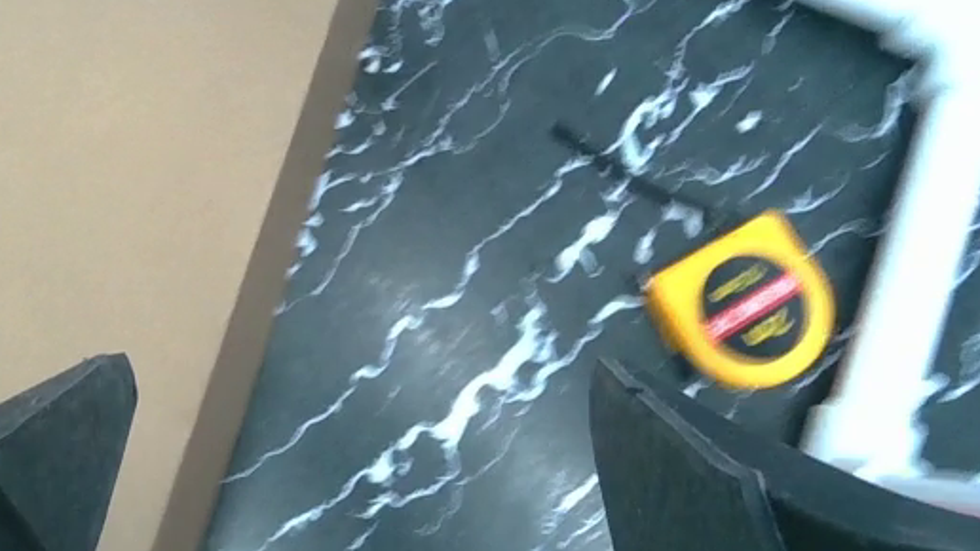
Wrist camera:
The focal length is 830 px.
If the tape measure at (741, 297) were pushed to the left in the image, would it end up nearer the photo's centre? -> Yes
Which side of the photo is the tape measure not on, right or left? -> Left
